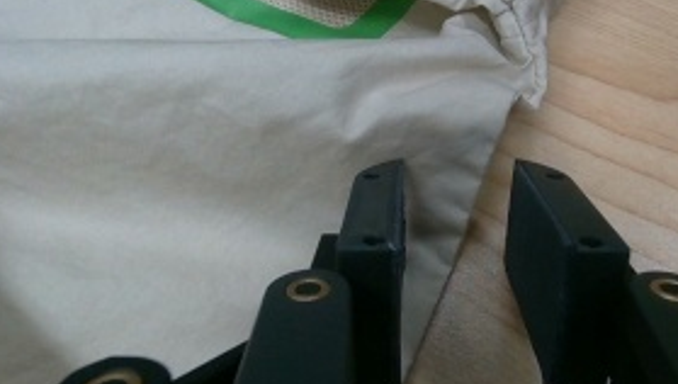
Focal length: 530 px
Quick sanity check: the surface at (219, 195) more than 0.046 m out from the camera?
Yes.
Give me the range from the camera to the surface at (290, 285). Use m.
Roughly 0.070 m.
Give the depth of the surface at (266, 32) relative to the camera. Use m.
Roughly 0.155 m.
